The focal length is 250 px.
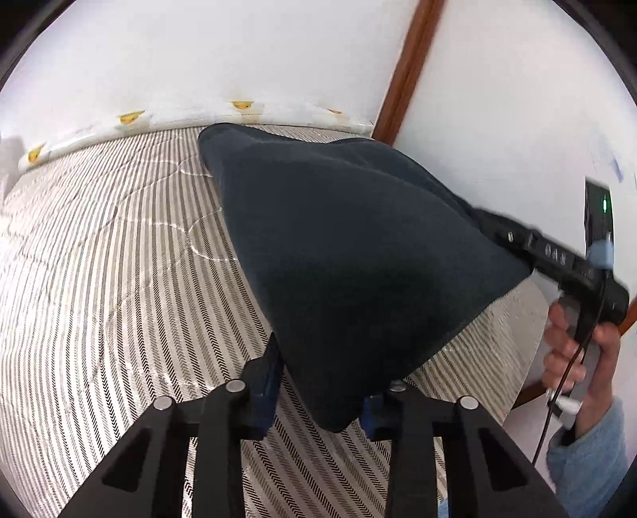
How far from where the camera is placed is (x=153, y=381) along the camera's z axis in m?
0.109

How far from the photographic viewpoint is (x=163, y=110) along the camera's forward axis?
1.081ft

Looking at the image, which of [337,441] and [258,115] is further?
[258,115]

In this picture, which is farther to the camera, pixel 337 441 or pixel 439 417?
pixel 337 441

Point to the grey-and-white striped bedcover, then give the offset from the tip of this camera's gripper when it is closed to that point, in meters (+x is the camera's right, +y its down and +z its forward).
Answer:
[119, 259], offset (-0.161, -0.048, 0.022)

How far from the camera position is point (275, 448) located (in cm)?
10.6

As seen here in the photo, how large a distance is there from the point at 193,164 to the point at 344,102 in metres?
0.475

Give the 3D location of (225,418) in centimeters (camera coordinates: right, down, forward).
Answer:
(-2.8, 4.4, 6.2)

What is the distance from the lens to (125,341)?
116 mm

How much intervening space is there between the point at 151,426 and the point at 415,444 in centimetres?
7.8

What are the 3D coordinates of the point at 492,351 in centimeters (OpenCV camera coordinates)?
(17.8, 7.6, 19.1)

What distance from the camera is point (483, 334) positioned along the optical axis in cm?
20.3

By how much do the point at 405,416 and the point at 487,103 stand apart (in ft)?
2.166

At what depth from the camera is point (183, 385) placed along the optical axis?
0.379ft

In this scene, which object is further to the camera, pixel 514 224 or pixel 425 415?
pixel 514 224

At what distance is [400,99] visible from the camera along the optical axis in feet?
1.770

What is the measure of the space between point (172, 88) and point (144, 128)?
10.9 centimetres

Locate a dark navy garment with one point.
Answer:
[339,247]

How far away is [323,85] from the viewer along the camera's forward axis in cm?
47.2
